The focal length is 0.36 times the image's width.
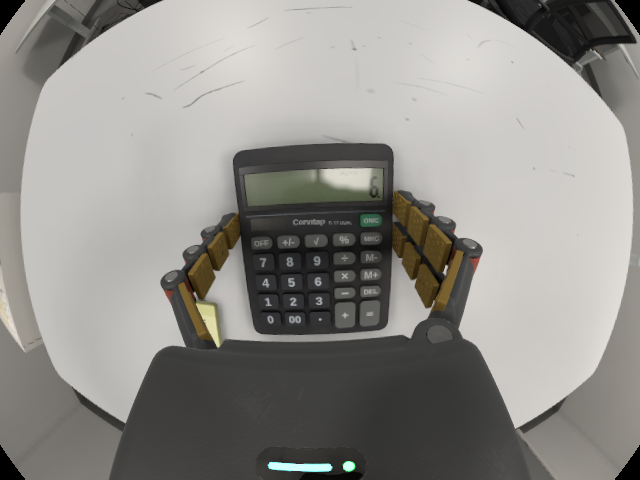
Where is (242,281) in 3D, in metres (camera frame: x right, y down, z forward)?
(-0.068, 0.037, 0.192)

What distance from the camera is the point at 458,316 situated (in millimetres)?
63

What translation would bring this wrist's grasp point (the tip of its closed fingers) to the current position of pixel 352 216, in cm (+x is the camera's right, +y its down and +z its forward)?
(2.7, -0.5, -0.1)

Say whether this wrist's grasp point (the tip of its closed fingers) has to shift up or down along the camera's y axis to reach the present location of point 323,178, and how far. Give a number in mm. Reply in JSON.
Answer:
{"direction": "up", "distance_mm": 31}

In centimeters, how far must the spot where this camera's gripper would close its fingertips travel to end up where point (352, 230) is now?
2.8

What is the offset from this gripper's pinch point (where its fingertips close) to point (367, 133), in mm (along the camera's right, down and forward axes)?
(44, -78, 9)

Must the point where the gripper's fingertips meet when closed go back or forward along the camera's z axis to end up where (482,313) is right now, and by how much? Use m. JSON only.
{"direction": "forward", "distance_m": 0.028}

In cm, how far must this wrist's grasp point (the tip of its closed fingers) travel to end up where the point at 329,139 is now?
7.3

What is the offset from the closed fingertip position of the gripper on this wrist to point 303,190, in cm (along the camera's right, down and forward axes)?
(-0.9, -2.3, -0.8)

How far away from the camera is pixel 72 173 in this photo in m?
0.177

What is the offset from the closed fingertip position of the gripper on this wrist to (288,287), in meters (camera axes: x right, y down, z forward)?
(-0.021, 0.049, 0.005)

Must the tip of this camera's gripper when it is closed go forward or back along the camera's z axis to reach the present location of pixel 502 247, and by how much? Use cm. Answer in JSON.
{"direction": "forward", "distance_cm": 2.0}

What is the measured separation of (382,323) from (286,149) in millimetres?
159

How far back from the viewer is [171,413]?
0.031 m

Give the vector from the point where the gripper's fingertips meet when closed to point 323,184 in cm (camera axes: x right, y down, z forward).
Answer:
(0.6, -2.7, -0.9)

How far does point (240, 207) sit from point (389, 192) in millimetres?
112

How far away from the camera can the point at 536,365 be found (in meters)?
0.210

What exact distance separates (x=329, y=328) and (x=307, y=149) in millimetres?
143

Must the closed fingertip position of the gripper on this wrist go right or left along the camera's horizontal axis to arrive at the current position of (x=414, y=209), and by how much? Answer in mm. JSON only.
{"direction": "right", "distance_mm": 61}

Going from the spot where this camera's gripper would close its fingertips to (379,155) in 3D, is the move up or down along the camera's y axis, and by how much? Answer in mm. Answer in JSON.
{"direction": "up", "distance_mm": 47}
